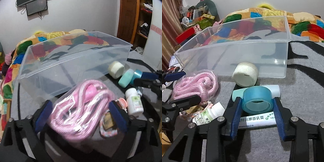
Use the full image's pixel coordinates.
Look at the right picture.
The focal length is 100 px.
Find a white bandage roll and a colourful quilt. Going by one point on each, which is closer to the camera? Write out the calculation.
White bandage roll: at (245, 76), depth ≈ 14.5 cm
Colourful quilt: at (291, 23), depth ≈ 64.4 cm
Comparison: 14.5 < 64.4
Closer: white bandage roll
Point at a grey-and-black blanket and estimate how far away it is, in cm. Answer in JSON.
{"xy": [315, 97], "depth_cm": 12.6}
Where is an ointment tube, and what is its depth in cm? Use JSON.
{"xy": [257, 121], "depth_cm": 10.9}
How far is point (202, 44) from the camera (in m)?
0.271
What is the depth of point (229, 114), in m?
0.084
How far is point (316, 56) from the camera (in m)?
0.191
